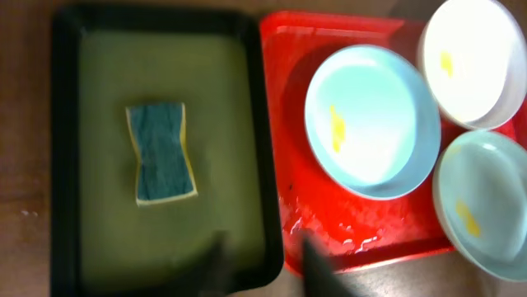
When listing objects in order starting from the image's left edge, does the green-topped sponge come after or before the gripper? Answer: Before
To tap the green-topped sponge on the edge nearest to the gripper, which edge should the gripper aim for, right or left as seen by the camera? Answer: Right
